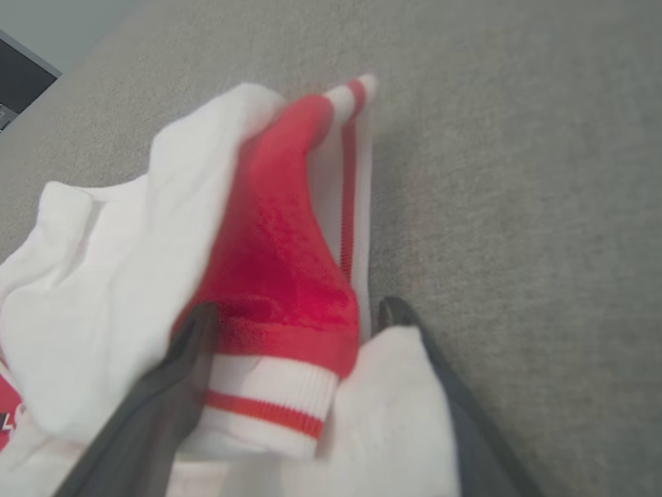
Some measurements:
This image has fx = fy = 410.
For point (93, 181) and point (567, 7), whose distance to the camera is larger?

Point (93, 181) is further away.

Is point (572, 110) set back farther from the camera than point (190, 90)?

no

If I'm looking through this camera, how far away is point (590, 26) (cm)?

Close to 9.6 cm.

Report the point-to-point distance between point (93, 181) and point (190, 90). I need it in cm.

7.9 cm

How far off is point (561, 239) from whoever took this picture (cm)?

Somewhere near 8.3 cm.

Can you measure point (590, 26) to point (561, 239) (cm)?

Looks like 5.3 cm.

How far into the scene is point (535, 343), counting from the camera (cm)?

Point (535, 343) sits about 7.9 cm away.

